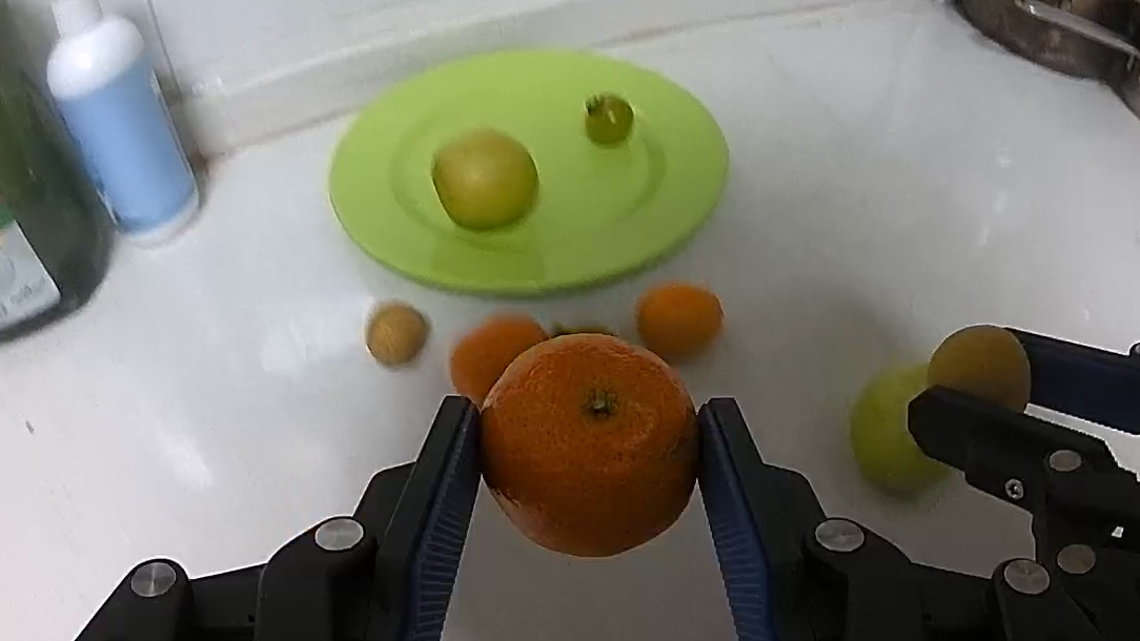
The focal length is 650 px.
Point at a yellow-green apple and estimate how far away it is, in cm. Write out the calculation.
Pixel: (483, 180)
Edge pixels: (437, 198), (534, 161)
Size in the image = sqrt((534 - 437)^2 + (198 - 161)^2) = 104 px
Physical size ≈ 5.0 cm
Distance from the camera = focal length * physical size / size in the image = 650 * 5.0 / 104 = 31.2 cm
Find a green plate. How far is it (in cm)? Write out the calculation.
Pixel: (657, 210)
Edge pixels: (327, 173), (728, 173)
Size in the image = 728 - 327 = 401 px
Physical size ≈ 22.2 cm
Distance from the camera = focal length * physical size / size in the image = 650 * 22.2 / 401 = 36.0 cm
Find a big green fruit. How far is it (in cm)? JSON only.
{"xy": [883, 430], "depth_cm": 21.4}
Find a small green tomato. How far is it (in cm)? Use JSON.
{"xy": [609, 117], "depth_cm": 36.9}
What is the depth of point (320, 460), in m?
0.24
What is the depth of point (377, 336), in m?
0.26
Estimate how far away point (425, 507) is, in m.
0.08
